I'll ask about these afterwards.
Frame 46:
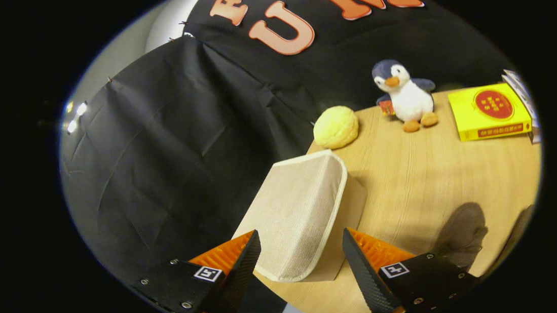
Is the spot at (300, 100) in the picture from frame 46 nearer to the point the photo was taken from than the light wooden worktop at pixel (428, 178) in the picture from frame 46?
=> no
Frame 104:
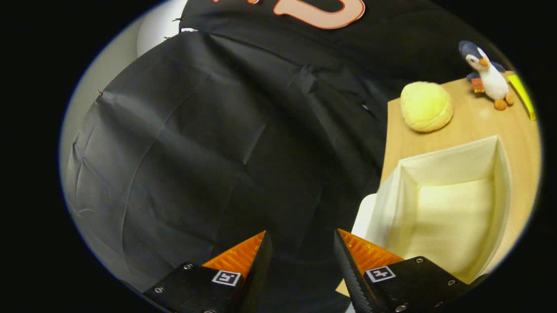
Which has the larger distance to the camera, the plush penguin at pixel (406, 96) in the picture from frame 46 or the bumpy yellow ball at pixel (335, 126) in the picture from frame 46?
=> the bumpy yellow ball
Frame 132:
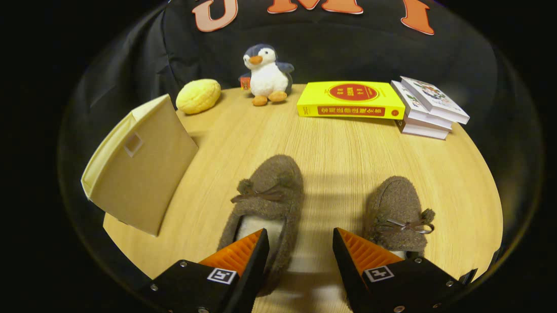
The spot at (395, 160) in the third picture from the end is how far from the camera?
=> ~29.5 cm
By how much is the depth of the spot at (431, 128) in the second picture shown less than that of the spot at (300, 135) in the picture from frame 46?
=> 87.4 cm
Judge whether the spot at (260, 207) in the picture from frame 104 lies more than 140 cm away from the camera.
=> no
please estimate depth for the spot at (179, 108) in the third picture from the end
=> ~85.4 cm
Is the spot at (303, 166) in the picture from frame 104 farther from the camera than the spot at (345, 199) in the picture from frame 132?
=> yes
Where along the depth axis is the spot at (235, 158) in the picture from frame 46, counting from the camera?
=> ~97.8 cm
